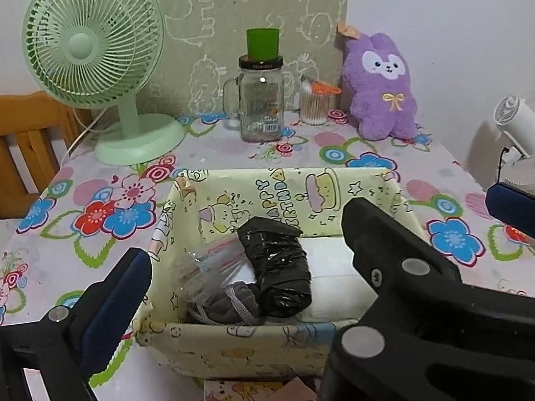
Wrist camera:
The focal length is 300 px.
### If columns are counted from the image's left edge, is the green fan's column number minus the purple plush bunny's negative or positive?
negative

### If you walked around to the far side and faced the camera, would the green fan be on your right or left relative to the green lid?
right

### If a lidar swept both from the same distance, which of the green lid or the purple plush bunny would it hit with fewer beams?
the green lid

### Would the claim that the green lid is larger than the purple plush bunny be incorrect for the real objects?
yes

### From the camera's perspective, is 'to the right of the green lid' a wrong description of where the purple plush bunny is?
no

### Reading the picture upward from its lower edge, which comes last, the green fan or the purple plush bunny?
the green fan

